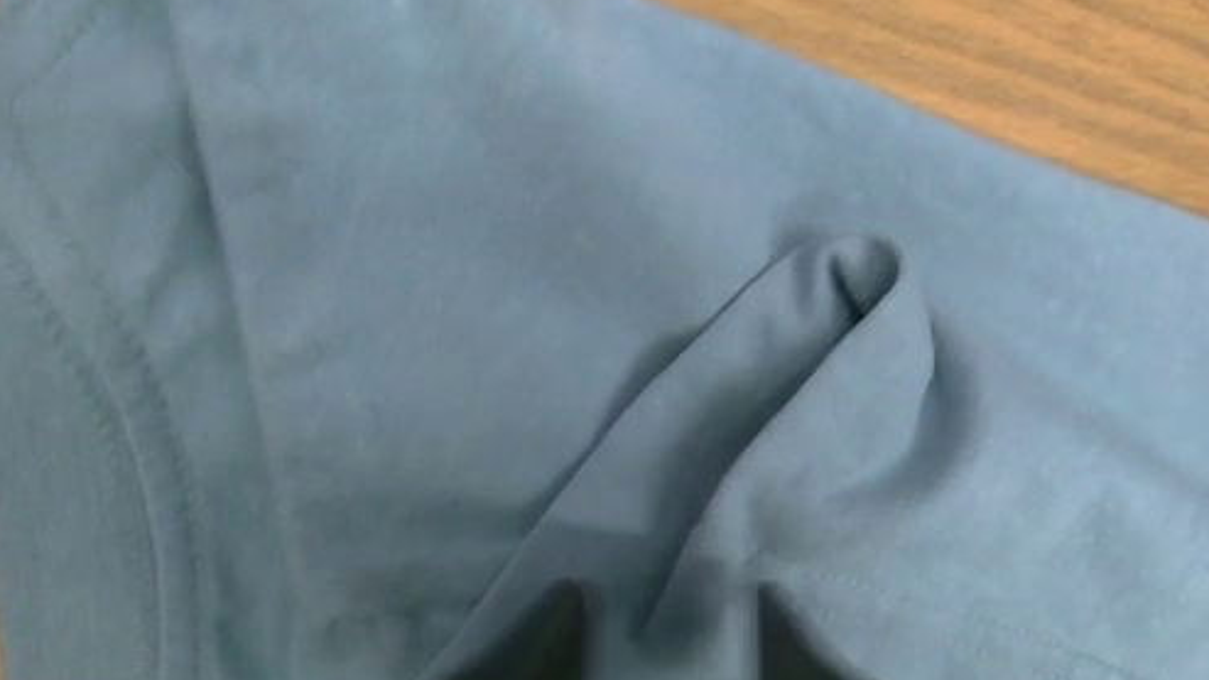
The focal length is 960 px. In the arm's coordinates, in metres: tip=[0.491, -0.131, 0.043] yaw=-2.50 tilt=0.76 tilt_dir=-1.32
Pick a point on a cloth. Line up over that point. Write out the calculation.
Cloth: at (386, 276)
Spot straight below the gripper: (652, 592)
Error right in the image ≈ -0.037 m
Error up in the image ≈ 0.050 m
Image right, in the arm's axes = (cos(yaw), sin(yaw)) = (cos(-2.50), sin(-2.50)) = (-0.801, -0.598)
Image up, in the arm's axes = (-sin(yaw), cos(yaw)) = (0.598, -0.801)
Move = error right × image right + error up × image up = -0.037 × (-0.801, -0.598) + 0.050 × (0.598, -0.801) = (0.060, -0.018) m
New position = tip + move = (0.491, -0.131) + (0.060, -0.018) = (0.551, -0.149) m
Distance to move = √(0.060² + (-0.018)²) = 0.063 m
Lined up before the move (within 0.02 m)? 0.063 ≥ 0.02, so no
